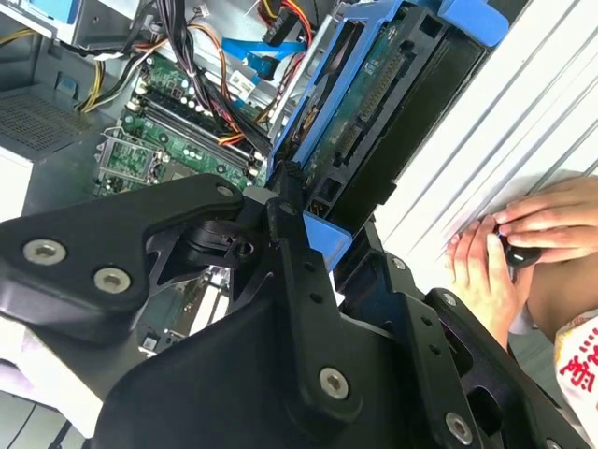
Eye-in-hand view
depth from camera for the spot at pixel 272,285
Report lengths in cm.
8.9 cm.

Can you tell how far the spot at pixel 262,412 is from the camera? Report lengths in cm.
6.1 cm.

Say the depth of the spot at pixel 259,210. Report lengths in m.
0.124 m.

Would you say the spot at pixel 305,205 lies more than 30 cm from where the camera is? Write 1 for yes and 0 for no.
0

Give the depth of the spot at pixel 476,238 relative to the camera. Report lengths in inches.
18.5 in.

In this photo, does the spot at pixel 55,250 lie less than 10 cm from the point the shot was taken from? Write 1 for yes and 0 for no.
1

